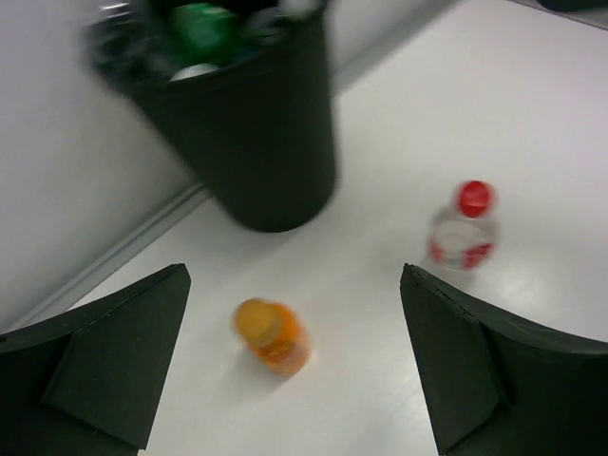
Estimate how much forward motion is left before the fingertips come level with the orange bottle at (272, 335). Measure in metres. 0.061 m
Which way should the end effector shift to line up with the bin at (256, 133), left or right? Left
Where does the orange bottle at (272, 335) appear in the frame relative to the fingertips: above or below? Below
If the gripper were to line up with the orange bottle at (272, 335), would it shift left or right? Left
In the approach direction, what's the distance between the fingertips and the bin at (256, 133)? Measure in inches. 8.0 in
